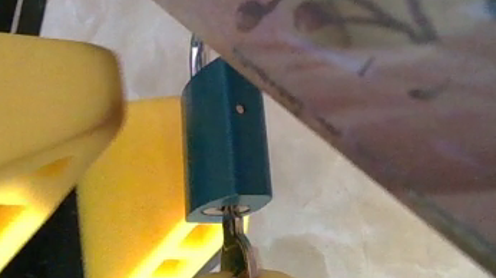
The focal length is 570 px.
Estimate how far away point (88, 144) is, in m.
0.087
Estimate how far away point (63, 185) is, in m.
0.091
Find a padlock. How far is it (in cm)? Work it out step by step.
Pixel: (227, 162)
Endpoints: (185, 130), (263, 127)
Span in pixels = √((263 − 185)² + (130 − 127)²) = 78 px
Real span ≈ 1.4 cm
Depth = focal length × real span / span in pixels = 570 × 1.4 / 78 = 10.2 cm
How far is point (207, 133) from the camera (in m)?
0.098
